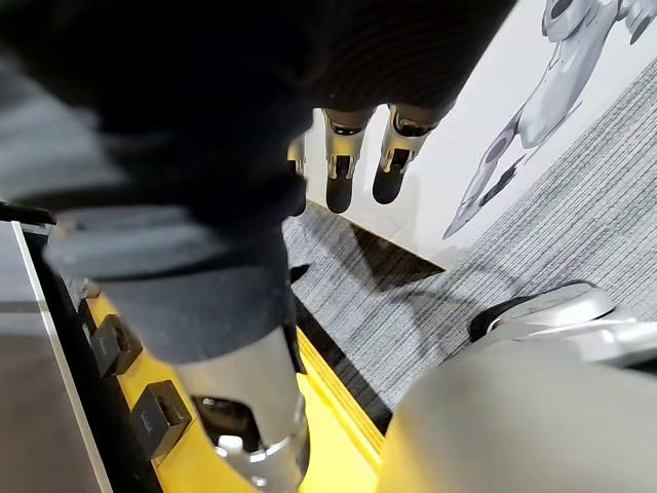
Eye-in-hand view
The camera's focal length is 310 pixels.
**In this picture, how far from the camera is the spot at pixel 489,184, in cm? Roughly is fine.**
34 centimeters

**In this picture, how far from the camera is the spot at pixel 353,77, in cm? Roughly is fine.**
7 centimeters

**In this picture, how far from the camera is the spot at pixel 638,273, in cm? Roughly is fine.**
43 centimeters

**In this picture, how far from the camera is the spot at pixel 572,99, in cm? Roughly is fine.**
32 centimeters

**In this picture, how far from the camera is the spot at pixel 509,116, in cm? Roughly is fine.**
25 centimeters

